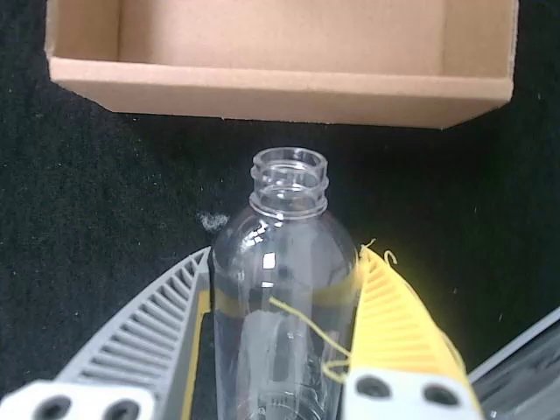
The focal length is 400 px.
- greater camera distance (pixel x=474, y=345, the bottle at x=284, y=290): pixel x=474, y=345
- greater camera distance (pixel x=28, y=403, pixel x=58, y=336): pixel x=58, y=336
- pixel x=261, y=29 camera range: 19.3 centimeters
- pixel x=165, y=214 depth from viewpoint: 19.3 centimeters
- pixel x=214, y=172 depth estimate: 19.5 centimeters
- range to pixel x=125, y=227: 19.2 centimeters
